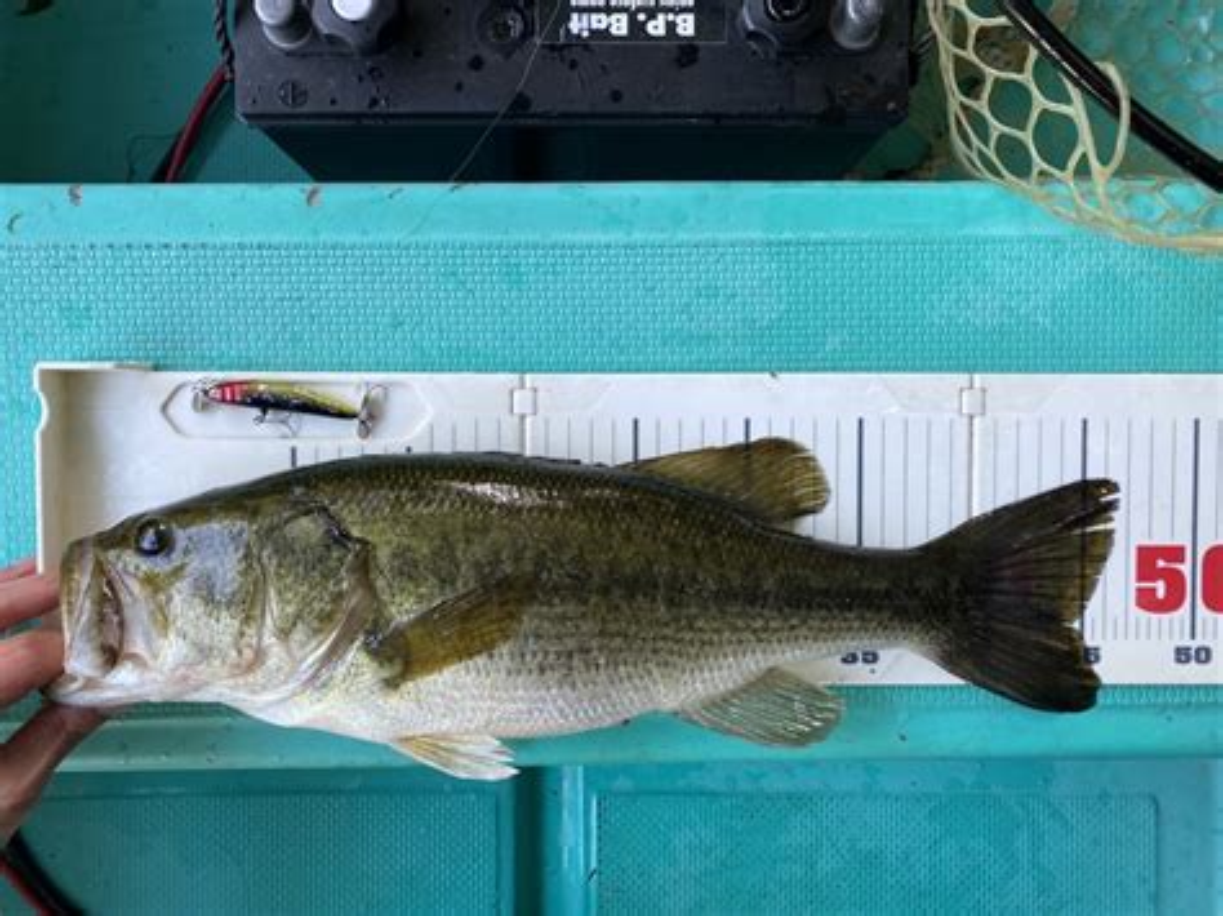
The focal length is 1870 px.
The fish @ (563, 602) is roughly 11.5 centimetres across.
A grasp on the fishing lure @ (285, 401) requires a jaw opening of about 1.9 centimetres.
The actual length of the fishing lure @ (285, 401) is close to 8.3 centimetres.
